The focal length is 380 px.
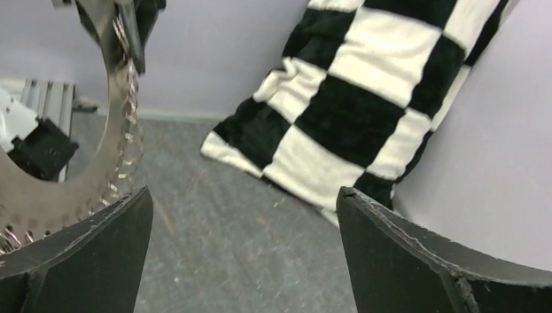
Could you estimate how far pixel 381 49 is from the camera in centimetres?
67.7

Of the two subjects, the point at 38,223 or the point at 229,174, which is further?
the point at 229,174

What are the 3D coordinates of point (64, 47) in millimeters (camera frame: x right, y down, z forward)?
(-414, -213, 713)

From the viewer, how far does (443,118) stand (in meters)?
0.847

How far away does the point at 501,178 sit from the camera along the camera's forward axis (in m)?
0.740

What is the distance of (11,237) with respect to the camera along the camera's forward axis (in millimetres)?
131

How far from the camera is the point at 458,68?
29.36 inches

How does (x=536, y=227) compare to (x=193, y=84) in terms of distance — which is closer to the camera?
(x=536, y=227)

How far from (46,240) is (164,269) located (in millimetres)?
516

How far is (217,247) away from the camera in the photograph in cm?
63.4

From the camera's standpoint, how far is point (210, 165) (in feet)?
2.499

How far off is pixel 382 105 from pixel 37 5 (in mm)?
640

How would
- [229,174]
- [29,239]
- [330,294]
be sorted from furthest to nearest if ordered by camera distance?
[229,174]
[330,294]
[29,239]

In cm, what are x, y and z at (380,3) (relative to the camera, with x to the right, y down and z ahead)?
(17.7, -26.3, 66.6)

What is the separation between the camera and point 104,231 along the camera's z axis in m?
0.099

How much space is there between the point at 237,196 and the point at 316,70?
279mm

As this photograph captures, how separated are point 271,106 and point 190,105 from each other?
23.7 centimetres

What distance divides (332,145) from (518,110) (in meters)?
0.339

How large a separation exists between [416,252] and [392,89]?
0.642 metres

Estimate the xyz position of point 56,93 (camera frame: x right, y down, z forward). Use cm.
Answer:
(-44.3, -12.7, 73.5)

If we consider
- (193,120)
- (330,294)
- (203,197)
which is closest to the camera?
(330,294)

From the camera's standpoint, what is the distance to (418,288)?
0.084 m

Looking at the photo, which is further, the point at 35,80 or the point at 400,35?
the point at 35,80
